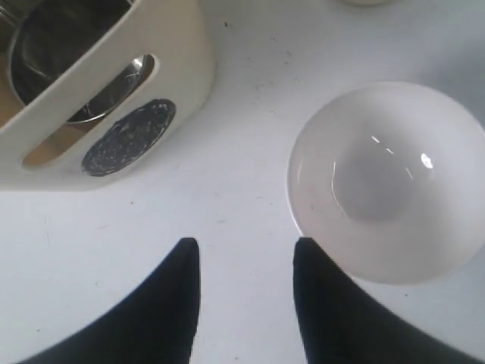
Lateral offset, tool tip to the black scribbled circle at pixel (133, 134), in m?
Left by 0.065 meters
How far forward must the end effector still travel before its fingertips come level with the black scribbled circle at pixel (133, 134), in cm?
11.2 centimeters
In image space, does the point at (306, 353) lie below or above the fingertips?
Below
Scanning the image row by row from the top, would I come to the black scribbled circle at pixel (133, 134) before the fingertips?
Yes
